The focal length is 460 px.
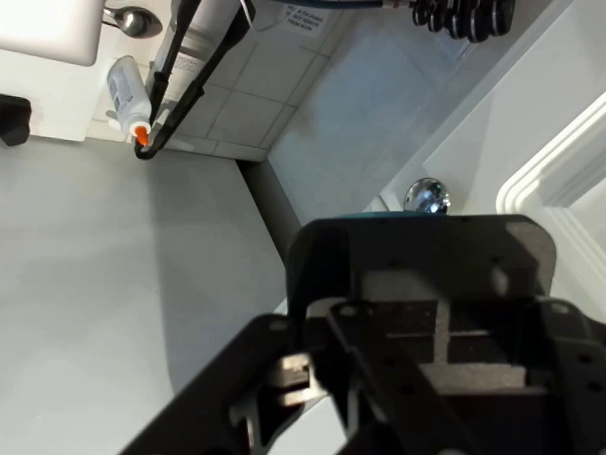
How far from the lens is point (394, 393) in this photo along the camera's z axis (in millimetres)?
86

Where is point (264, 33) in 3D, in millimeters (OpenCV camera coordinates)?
(-54, -281, 683)

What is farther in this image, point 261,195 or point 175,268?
point 261,195

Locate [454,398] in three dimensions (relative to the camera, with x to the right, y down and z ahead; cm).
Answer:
(3.1, 3.5, 9.1)

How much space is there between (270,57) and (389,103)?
0.197 m

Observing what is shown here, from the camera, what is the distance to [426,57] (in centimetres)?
63.3

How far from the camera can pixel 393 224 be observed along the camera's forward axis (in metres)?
0.153

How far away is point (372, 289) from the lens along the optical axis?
13.1 centimetres

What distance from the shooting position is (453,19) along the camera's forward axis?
47.5 cm

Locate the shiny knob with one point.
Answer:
(428, 196)

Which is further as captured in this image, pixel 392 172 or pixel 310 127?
pixel 310 127

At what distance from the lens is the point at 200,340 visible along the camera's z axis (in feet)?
2.039

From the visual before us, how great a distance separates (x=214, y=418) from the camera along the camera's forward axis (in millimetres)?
88

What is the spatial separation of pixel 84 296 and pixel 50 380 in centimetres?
10.6

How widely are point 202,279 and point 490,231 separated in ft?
1.913

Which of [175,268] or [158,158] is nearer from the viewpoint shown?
[175,268]

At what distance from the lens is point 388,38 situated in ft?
2.217
